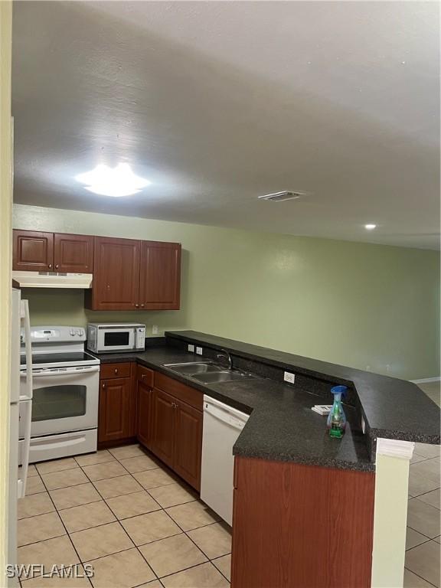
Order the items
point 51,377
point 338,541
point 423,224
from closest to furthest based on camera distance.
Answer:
point 338,541 → point 51,377 → point 423,224

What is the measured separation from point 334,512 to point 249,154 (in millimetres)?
1824

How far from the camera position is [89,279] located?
412 centimetres

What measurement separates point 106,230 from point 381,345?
4.91 m

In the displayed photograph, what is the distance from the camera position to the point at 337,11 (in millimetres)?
1122

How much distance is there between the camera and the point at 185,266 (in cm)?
514

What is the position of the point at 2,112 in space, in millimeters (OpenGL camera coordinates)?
(-496, 412, -970)

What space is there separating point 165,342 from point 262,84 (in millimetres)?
3728

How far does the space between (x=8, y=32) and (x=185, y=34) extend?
49 cm

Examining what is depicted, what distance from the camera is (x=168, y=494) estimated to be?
324 centimetres

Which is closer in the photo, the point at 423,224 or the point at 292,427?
the point at 292,427

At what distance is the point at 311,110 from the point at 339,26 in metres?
0.59

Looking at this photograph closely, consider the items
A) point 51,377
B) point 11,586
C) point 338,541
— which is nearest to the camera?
point 338,541

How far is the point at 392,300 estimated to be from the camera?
7184mm

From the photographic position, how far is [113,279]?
4.26 m

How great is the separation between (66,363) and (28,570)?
5.66 ft

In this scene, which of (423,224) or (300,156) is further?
(423,224)

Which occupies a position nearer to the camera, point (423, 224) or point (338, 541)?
point (338, 541)

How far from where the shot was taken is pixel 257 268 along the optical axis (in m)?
5.73

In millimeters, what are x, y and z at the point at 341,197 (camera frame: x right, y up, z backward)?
(961, 767, -3375)

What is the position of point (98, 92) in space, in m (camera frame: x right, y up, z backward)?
(-0.48, 0.79, -1.66)

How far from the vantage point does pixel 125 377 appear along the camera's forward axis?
4090 mm

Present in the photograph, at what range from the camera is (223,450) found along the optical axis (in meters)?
2.76
